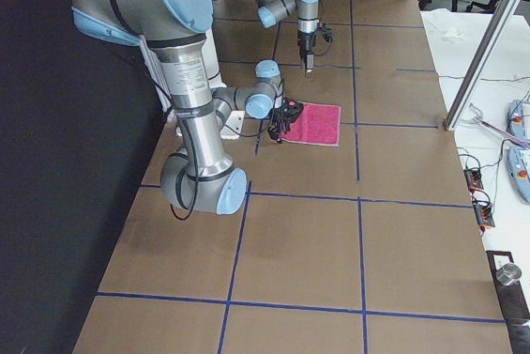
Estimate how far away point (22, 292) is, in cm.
85.8
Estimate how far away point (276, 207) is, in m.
1.221
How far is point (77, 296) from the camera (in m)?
1.101
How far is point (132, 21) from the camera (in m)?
0.629
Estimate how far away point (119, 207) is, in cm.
132.2
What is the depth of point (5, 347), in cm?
82.4
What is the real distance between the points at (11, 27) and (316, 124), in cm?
100.6
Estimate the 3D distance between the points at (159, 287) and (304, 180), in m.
0.610
